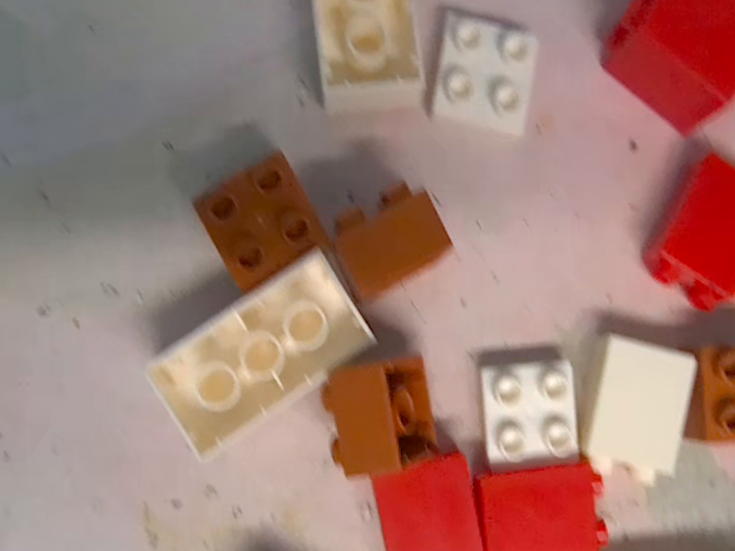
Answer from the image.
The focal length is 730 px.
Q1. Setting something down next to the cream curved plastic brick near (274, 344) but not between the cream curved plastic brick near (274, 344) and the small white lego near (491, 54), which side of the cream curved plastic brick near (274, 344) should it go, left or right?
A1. Left.

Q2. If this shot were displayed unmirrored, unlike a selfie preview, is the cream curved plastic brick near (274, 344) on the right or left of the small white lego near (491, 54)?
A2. Left.

